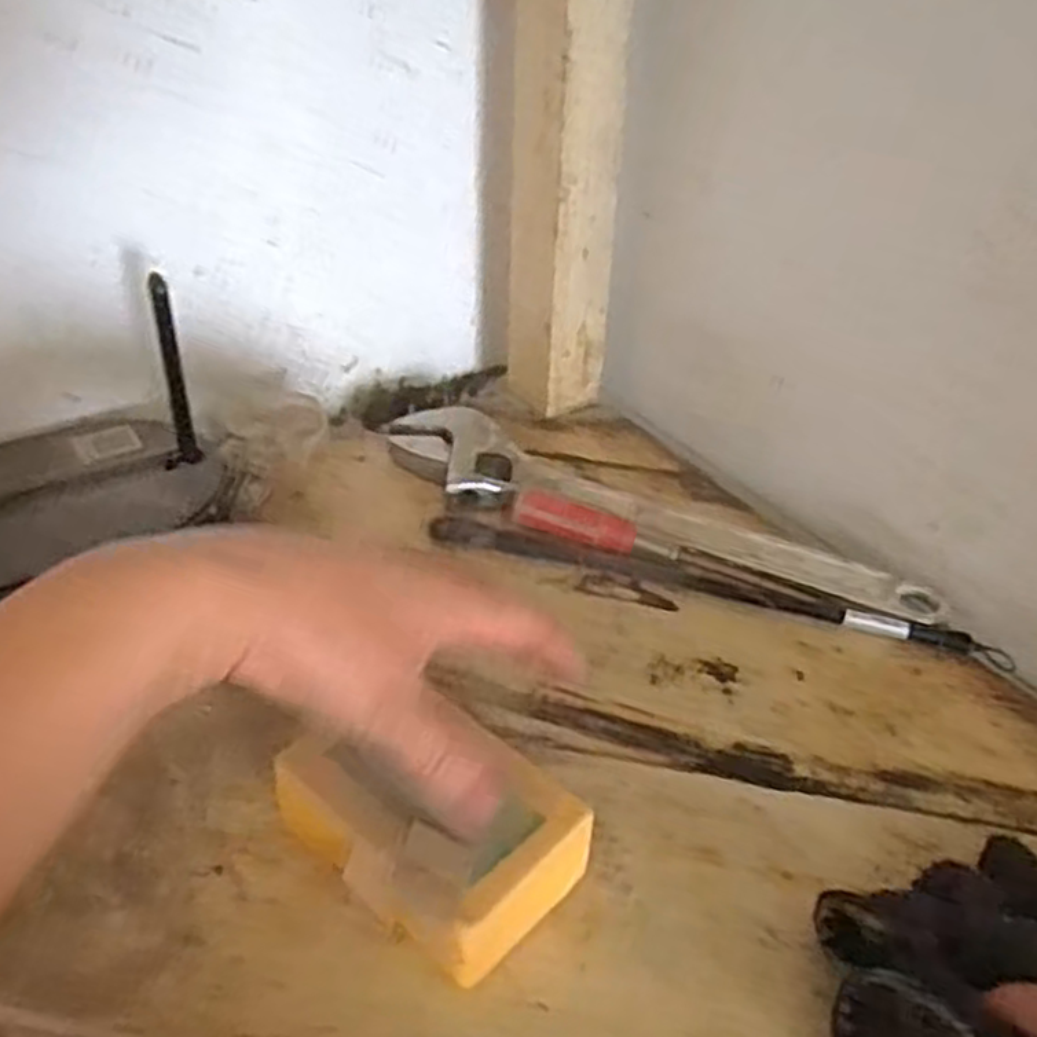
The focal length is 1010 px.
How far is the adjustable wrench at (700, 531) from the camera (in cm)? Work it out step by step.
Edge pixels: (412, 412), (945, 621)
Physical span across the line of sight ≈ 28.5 cm
Apparent span = √((945 - 412)² + (621 - 412)²) = 573 px
Depth = focal length · physical span / apparent span = 1010 · 28.5 / 573 = 50.2 cm
